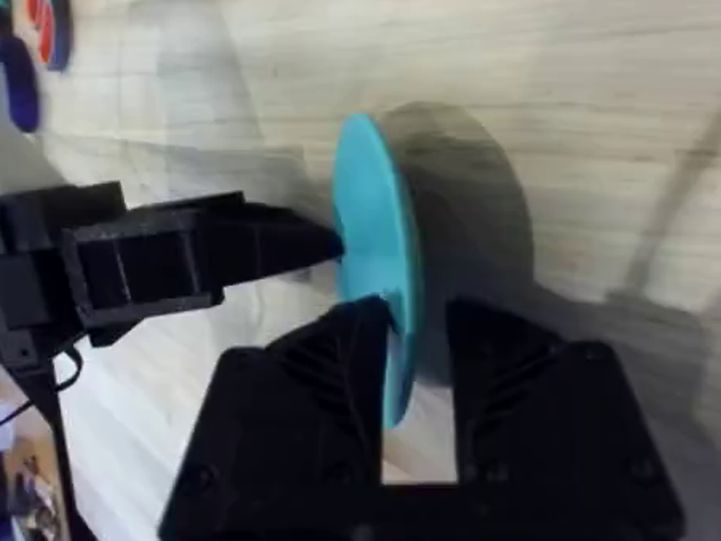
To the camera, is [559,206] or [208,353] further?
[208,353]

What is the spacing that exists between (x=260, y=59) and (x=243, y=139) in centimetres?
4.6

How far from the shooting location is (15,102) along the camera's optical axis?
58.7 centimetres

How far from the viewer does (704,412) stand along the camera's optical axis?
159mm

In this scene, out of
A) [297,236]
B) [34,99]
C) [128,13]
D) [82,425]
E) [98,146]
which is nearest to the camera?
[297,236]

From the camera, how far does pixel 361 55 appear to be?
241 mm

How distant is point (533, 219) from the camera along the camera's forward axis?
192 mm

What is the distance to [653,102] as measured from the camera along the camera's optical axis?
0.155 m

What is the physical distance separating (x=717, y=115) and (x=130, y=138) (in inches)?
15.83

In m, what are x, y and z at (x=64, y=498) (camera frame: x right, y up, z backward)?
(-0.563, -0.437, -1.173)

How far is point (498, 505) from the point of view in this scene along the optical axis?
0.104 m

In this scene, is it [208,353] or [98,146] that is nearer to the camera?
[208,353]

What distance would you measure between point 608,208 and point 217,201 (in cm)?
19.2

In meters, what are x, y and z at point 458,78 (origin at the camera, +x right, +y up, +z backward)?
(0.035, 0.068, -0.205)

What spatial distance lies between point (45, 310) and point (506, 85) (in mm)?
183

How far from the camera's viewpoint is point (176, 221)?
0.225 meters

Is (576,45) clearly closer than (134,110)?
Yes

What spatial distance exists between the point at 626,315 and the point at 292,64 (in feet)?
0.624

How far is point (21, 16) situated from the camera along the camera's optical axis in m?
0.591

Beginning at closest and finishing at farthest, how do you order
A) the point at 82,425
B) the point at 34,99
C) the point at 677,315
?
the point at 677,315 → the point at 34,99 → the point at 82,425

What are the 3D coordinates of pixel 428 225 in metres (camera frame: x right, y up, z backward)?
(0.027, 0.018, -0.230)

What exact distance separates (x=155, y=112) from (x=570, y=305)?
1.049ft

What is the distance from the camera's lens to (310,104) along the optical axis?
0.273 m
